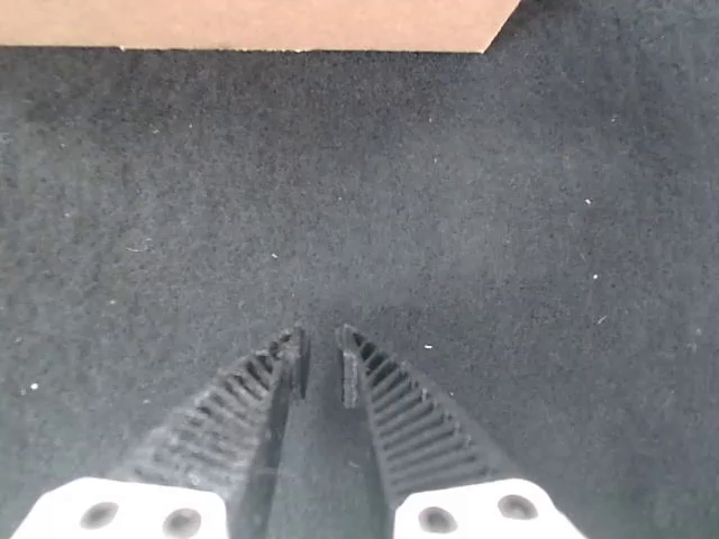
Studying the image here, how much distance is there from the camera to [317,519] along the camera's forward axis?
142 mm

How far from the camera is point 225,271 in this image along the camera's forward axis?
147 mm

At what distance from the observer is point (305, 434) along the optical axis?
0.466ft

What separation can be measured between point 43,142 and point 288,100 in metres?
0.071

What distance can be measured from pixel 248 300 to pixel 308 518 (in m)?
0.063

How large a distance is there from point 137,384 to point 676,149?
17.3 cm

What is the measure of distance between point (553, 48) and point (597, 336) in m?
0.088

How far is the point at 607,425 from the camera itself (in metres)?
0.147

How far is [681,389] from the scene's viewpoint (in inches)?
5.83

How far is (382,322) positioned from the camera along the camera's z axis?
5.84 inches

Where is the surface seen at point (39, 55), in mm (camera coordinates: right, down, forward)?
(-92, -61, 150)

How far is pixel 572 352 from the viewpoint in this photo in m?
0.149

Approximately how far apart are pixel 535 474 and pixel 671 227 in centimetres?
8.4

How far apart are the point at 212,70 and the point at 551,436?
14.5 centimetres

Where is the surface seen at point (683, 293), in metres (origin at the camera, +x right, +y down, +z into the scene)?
(0.098, 0.009, 0.152)

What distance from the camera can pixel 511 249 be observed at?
0.495 ft

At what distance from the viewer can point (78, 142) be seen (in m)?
0.148

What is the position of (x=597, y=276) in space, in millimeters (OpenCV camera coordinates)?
(72, 4, 152)
